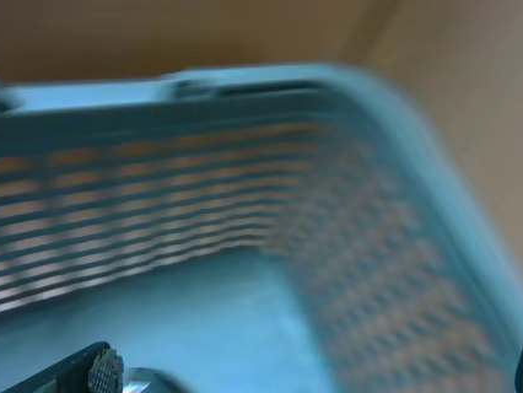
gripper to the basket seen at (253, 184): go left or go right?
Easy: left.
I need the approach-axis distance from the fingertips to the basket seen at (253, 184). Use millimetres.
About 276 mm.
